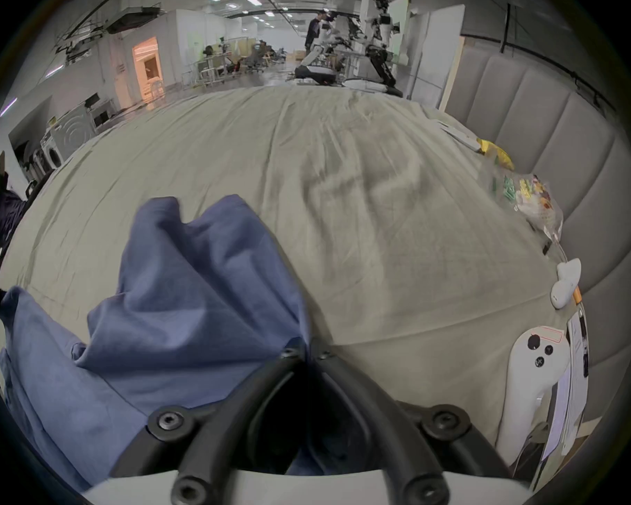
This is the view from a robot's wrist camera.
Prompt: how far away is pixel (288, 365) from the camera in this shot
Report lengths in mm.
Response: Pixel (288, 365) sits about 78 millimeters away.

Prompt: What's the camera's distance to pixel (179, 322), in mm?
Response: Around 99 millimeters.

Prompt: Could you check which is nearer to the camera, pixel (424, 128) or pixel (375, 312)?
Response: Going with pixel (375, 312).

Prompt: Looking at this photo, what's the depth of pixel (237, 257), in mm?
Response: Maybe 132 millimeters.

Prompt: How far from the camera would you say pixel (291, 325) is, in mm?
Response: The camera is 111 millimeters from pixel (291, 325).

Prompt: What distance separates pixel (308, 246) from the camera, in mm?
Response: 145 millimeters or so.

